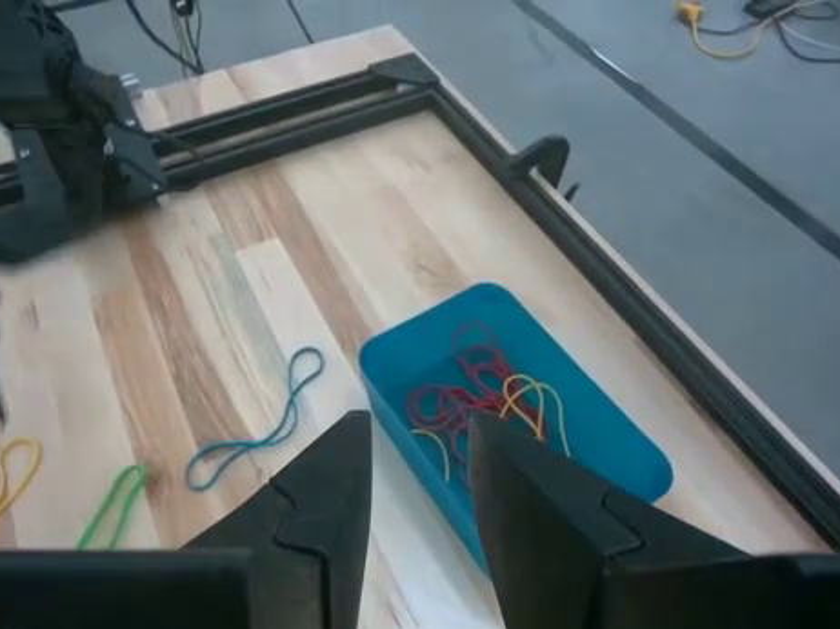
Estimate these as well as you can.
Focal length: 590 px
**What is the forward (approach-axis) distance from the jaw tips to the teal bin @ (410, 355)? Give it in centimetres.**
31.2

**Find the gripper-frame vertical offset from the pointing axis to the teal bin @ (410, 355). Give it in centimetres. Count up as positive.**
-11.6

